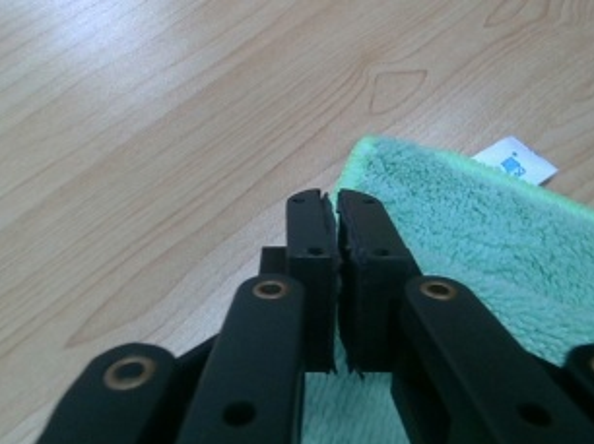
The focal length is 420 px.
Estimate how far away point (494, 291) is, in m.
0.112
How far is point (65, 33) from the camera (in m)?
0.170
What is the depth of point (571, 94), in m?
0.160
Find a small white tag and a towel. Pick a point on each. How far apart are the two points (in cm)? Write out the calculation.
Small white tag: pixel (507, 156), depth ≈ 14.7 cm
Towel: pixel (581, 280), depth ≈ 11.2 cm
Difference across the image ≈ 4.0 cm
Depth difference = 14.7 − 11.2 = 3.5 cm
Distance = √(difference across the image² + depth difference²) = √(4.0² + 3.5²) = 5.3 cm
